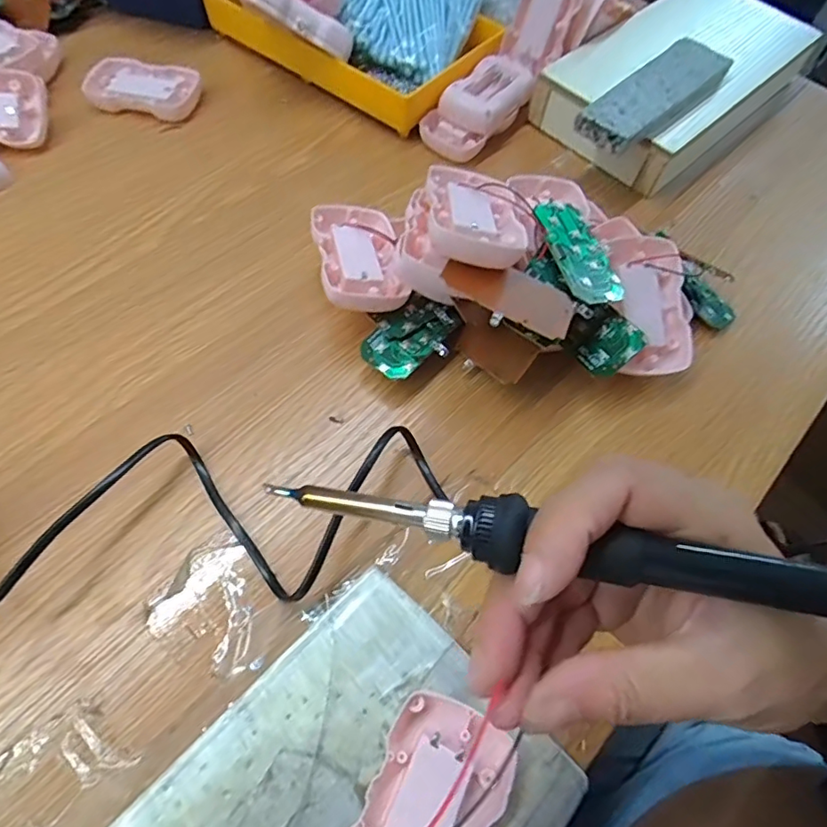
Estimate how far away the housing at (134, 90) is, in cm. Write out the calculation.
Endpoints: (83, 79), (200, 98)
Actual span ≈ 10.1 cm
Span in pixels = √((200 − 83)² + (98 − 79)²) = 119 px
Focal length ≈ 530 px
Depth = focal length × actual span ÷ span in pixels = 530 × 10.1 ÷ 119 = 45.0 cm
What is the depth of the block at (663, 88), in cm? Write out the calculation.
Endpoints: (592, 142), (718, 52)
Actual span ≈ 12.3 cm
Span in pixels = √((718 − 592)² + (142 − 52)²) = 155 px
Depth = focal length × actual span ÷ span in pixels = 530 × 12.3 ÷ 155 = 42.1 cm
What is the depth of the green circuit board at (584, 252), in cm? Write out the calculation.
Endpoints: (551, 201), (604, 304)
Actual span ≈ 6.9 cm
Span in pixels = √((604 − 551)² + (304 − 201)²) = 116 px
Depth = focal length × actual span ÷ span in pixels = 530 × 6.9 ÷ 116 = 31.5 cm
